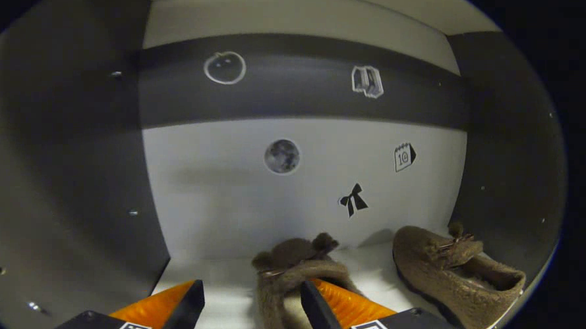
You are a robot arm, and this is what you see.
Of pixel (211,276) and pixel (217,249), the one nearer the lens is pixel (211,276).
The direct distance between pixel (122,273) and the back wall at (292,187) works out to 205 mm.
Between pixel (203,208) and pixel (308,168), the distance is 132 mm.
